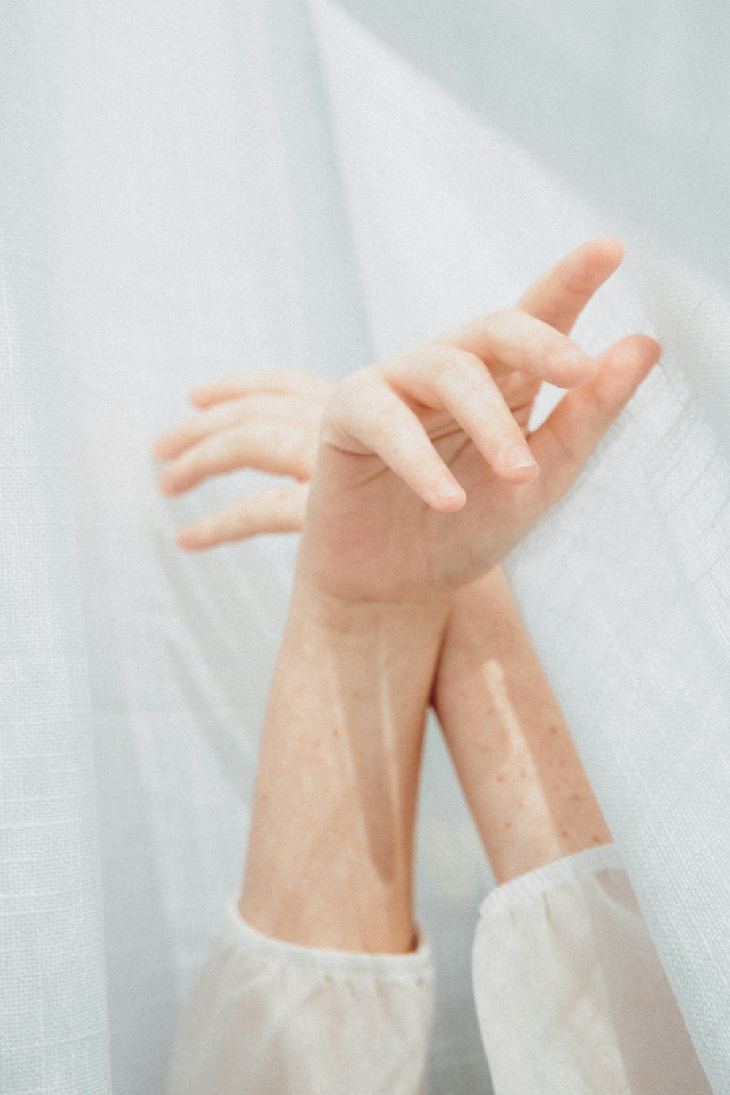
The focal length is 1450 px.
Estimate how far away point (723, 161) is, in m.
0.435
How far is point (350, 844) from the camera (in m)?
0.572
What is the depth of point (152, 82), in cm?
63.1
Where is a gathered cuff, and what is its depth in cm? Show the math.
Position in the image: (328, 955)
Endpoints: (227, 933), (430, 970)
Apparent size = √((430 - 227)² + (970 - 933)²) = 206 px
Physical size ≈ 8.0 cm
Distance from the camera = focal length · physical size / apparent size = 1450 · 8.0 / 206 = 56.3 cm
